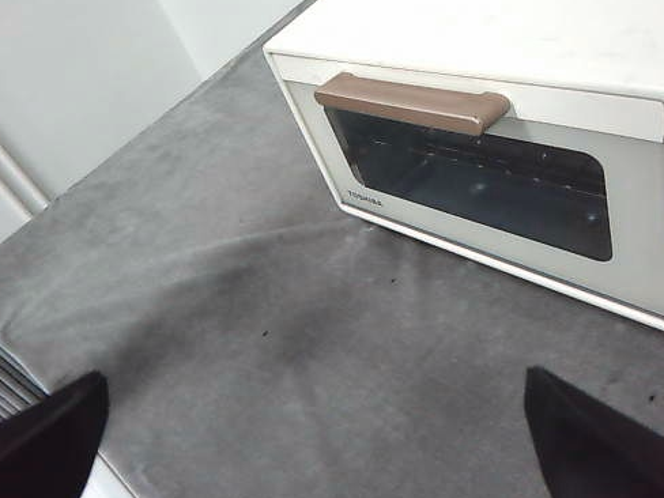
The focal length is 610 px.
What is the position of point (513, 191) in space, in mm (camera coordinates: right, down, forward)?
(120, -38, 409)

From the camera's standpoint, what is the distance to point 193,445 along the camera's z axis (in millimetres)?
481

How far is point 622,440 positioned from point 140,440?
0.476 meters

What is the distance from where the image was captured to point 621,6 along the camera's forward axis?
32.6 cm

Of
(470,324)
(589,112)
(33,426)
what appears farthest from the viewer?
(470,324)

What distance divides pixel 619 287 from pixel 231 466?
0.296 m

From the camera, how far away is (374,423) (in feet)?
1.445

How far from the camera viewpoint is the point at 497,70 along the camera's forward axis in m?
0.329

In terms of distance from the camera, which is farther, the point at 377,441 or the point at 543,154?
the point at 377,441

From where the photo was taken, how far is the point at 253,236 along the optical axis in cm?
64.0

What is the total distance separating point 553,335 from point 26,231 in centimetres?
69.2

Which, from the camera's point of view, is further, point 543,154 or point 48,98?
point 48,98

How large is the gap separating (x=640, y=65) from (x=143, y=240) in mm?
558

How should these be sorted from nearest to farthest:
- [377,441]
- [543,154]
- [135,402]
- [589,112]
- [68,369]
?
[589,112], [543,154], [377,441], [135,402], [68,369]

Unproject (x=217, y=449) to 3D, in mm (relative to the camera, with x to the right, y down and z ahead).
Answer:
(-88, 154, 472)

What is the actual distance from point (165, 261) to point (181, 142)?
0.244 meters

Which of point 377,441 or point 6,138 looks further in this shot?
point 6,138

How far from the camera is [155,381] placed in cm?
54.3

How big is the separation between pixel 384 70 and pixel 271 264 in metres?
0.265

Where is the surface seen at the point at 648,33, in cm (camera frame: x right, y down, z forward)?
(15.3, -10.5, 30.2)

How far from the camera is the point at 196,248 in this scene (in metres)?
0.660

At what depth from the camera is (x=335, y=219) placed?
2.004 feet

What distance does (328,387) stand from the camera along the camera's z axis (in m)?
0.476
